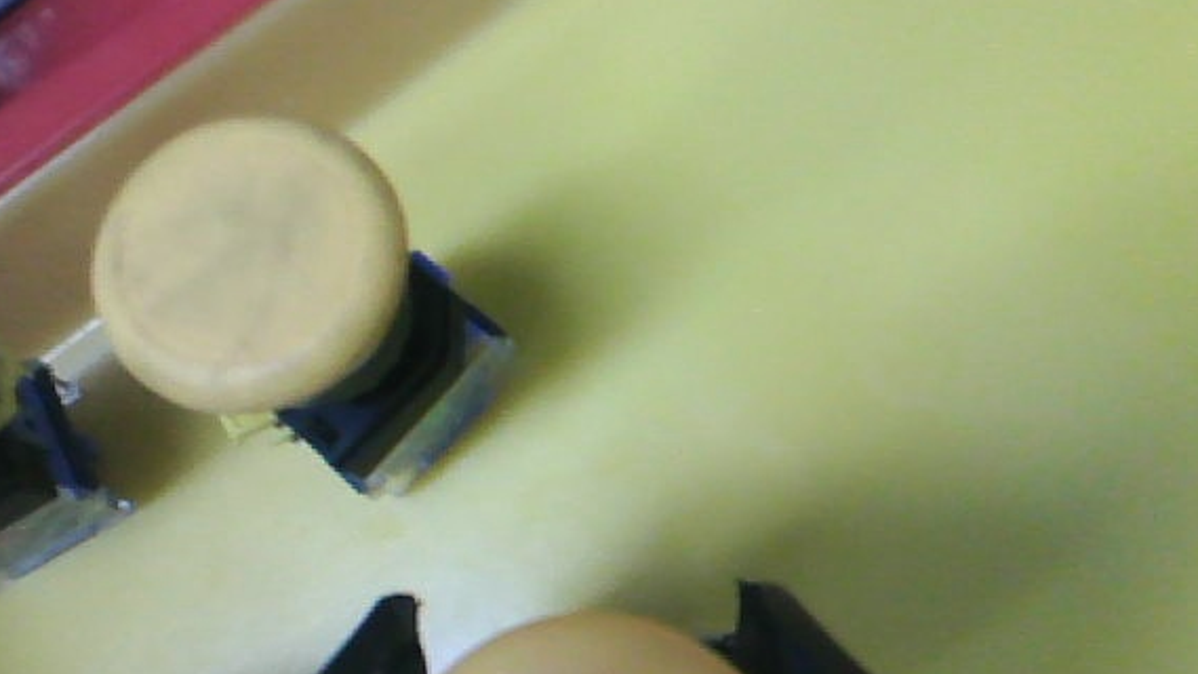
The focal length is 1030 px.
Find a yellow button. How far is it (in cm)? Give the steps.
Location: (251, 253)
Endpoints: (93, 265), (405, 265)
Size in the image = 405 - 93 = 312 px
Real size ≈ 3.8 cm
Distance from the camera = focal length × real size / size in the image = 1030 × 3.8 / 312 = 12.5 cm
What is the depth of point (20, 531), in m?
0.18
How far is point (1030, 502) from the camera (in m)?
0.18
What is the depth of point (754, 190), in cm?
20.0
